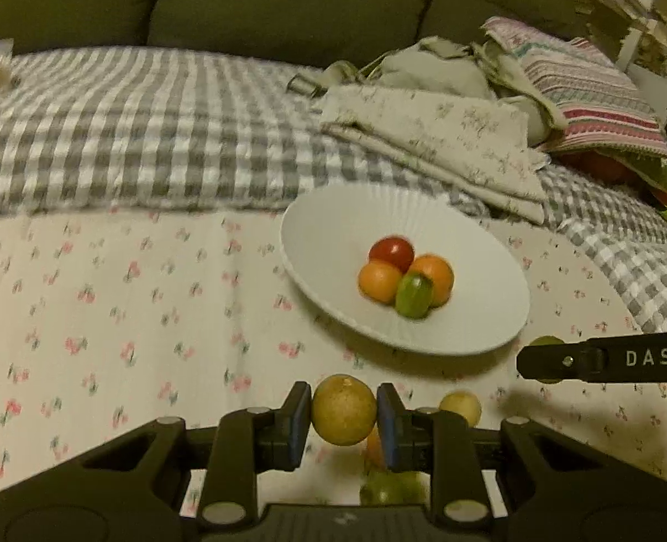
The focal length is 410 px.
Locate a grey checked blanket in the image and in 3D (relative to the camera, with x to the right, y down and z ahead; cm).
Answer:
(101, 129), at (-23.0, -14.4, 34.7)

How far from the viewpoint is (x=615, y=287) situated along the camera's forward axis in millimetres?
396

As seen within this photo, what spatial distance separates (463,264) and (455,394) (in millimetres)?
150

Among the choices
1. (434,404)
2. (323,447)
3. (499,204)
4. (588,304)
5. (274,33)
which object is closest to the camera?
(323,447)

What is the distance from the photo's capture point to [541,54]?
23.66 inches

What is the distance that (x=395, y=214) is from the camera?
0.396 metres

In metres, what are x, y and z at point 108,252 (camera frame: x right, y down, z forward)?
(-0.186, -0.017, 0.304)

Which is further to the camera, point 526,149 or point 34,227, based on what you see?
point 526,149

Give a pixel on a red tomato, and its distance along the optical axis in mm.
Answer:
[392, 251], 334 mm

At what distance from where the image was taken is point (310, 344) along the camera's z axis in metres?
0.282

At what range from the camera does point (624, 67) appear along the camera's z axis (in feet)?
3.576

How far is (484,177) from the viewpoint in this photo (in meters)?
0.475

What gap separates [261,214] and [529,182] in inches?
13.67

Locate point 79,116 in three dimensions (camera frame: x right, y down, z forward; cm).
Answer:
(-26.2, -16.3, 34.6)

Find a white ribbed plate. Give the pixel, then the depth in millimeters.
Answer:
(483, 322), 306 millimeters

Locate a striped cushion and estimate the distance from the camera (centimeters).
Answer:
[593, 90], 57.2 centimeters

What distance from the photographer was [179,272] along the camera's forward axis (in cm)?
30.6

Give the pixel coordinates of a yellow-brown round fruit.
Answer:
[343, 410]

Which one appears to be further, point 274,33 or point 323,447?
point 274,33

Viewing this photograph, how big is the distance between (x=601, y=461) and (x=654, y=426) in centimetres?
32.5

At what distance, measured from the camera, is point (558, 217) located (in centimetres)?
50.2

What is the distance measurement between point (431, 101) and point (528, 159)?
16.7 cm

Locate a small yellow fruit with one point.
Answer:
(461, 408)
